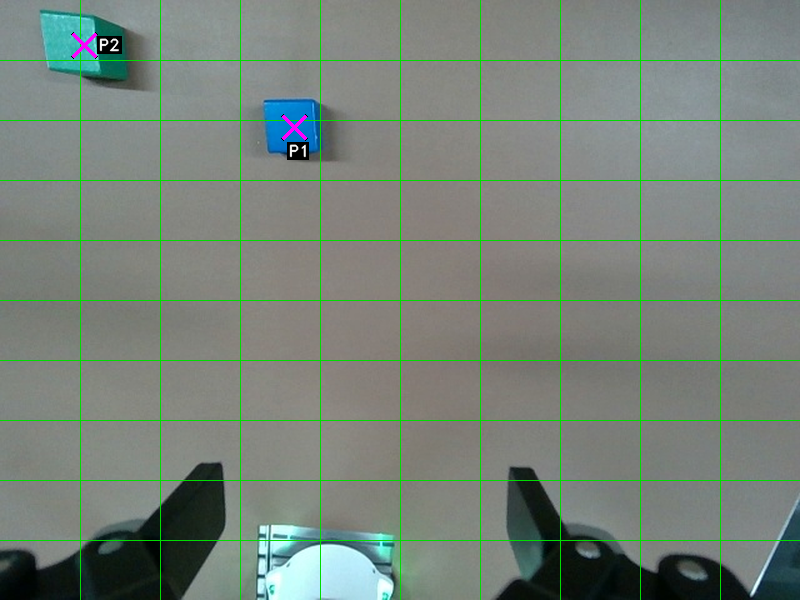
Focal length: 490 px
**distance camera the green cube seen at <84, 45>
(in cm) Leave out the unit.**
44.1

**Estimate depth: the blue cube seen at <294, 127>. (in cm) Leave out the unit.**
47.0

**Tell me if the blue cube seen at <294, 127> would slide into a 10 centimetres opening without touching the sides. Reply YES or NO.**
YES.

